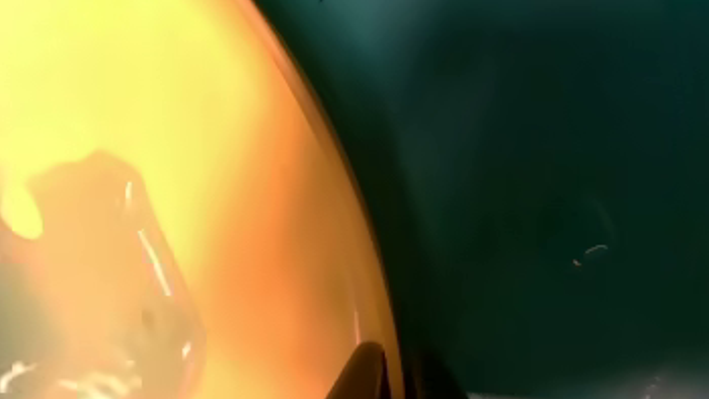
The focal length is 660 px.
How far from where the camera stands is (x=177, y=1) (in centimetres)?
9.6

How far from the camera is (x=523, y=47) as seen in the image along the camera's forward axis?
0.09m

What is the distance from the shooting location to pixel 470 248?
0.313 ft

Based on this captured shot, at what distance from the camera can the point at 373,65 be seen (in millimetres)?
92

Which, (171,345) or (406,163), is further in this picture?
(171,345)

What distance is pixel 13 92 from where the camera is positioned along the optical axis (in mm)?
108

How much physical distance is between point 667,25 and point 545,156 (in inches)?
0.90

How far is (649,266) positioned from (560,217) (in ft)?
0.04

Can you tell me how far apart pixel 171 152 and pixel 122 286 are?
27 millimetres

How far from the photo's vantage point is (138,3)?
0.320 feet

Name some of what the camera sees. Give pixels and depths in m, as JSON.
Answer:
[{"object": "plate", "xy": [57, 1], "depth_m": 0.101}, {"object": "tray floor", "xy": [624, 142], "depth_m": 0.084}]

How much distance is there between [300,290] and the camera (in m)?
0.10

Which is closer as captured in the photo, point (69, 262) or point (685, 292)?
point (685, 292)

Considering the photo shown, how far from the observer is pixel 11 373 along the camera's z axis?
12.8 cm

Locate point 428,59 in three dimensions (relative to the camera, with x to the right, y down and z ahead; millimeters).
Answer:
(10, -19, 89)

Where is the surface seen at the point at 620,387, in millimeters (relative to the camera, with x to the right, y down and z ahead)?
(38, 27, 95)
